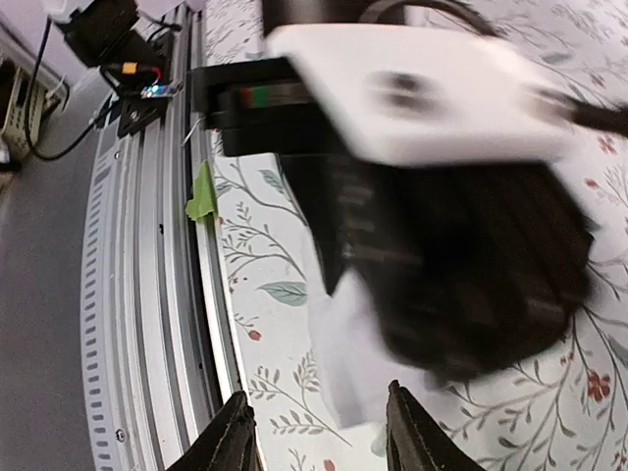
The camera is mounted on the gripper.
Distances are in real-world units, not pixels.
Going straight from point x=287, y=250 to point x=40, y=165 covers 52 cm.
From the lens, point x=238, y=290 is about 21 cm away.
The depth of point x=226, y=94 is 9 cm.
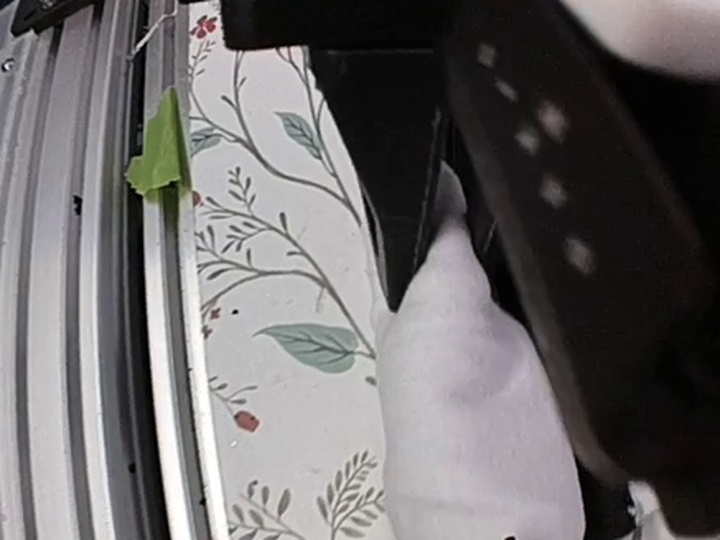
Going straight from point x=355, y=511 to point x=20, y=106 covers 26 cm.
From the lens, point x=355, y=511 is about 15 cm away.
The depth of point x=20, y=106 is 26 cm.
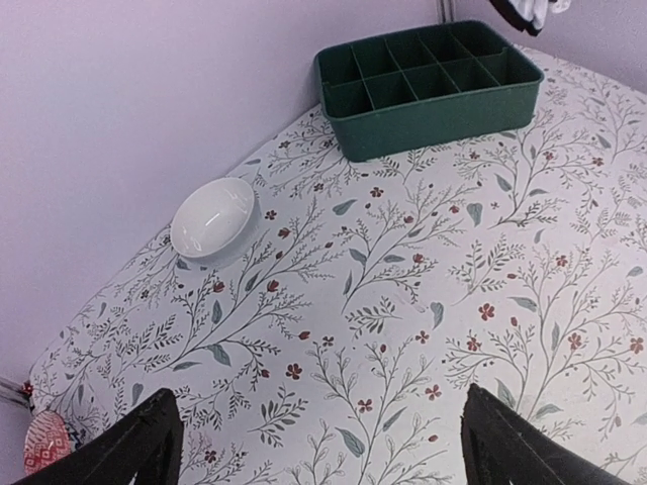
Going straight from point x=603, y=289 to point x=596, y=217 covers 9 cm.
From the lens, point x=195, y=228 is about 43 cm away.
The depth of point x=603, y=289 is 27 cm.
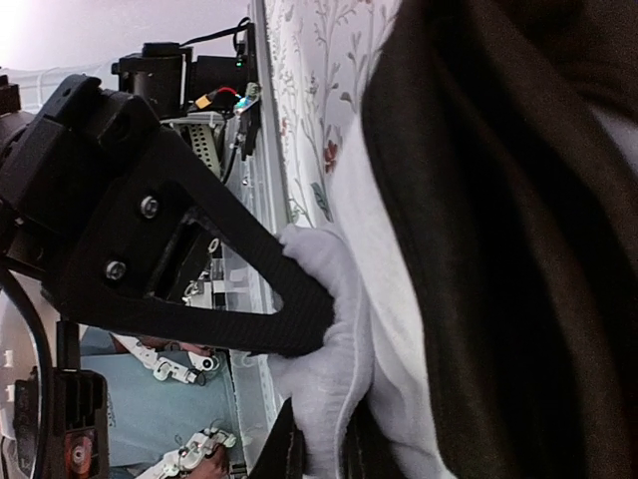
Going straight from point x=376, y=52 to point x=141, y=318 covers 11 cm.
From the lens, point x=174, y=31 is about 48 cm away.
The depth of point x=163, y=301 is 8 cm.
